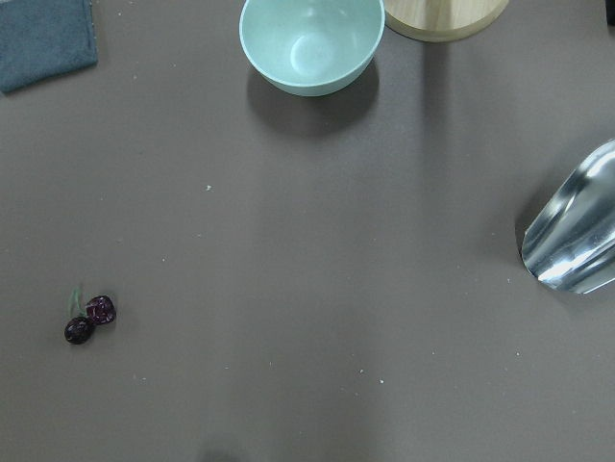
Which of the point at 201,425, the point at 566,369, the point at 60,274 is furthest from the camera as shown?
the point at 60,274

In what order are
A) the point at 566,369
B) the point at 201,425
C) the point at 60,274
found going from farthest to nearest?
the point at 60,274 → the point at 201,425 → the point at 566,369

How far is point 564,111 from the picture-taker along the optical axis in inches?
16.53

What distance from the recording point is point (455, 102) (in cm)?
43.5

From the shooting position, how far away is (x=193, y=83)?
47.6 centimetres

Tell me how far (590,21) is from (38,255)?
1.975ft

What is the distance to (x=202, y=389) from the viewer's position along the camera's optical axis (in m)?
0.408

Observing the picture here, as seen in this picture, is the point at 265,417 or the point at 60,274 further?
the point at 60,274

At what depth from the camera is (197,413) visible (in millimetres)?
404

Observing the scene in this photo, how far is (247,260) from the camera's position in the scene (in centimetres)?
42.8

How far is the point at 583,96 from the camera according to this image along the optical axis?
16.55 inches

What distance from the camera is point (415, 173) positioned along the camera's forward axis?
0.425m

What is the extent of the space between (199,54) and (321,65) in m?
0.138

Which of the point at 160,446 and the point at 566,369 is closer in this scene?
the point at 566,369

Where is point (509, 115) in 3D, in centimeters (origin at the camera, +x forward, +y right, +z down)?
(42.5, 19.3, -10.9)

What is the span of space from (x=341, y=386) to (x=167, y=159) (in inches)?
11.14

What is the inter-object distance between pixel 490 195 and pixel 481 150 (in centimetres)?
4.5

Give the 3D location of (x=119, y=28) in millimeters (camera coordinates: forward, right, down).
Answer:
(503, -214, -228)

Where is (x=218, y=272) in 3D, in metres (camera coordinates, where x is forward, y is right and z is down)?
(0.429, -0.087, 0.042)

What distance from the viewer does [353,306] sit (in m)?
0.407

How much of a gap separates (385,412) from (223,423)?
0.476 feet

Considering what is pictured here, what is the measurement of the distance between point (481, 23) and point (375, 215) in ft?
0.725

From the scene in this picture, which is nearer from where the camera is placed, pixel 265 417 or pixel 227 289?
pixel 265 417
